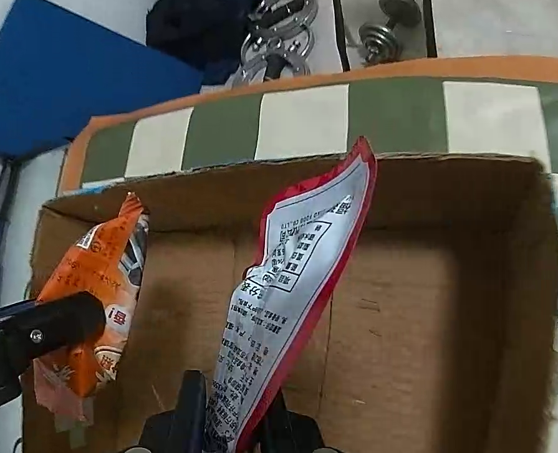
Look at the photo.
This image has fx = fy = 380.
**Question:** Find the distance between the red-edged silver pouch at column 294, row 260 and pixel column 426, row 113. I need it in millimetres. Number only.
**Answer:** 221

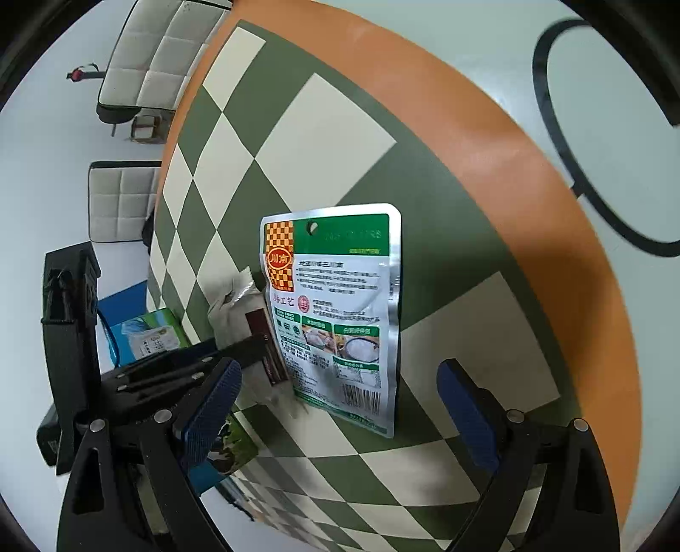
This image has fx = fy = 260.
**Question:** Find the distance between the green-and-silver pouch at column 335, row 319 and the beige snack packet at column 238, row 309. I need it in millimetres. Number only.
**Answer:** 73

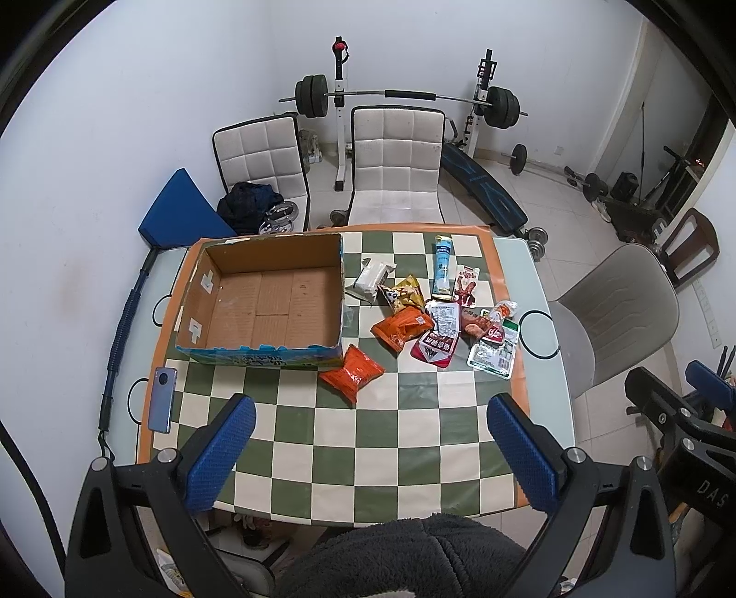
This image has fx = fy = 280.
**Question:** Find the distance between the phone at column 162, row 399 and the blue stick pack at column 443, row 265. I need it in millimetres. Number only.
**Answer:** 711

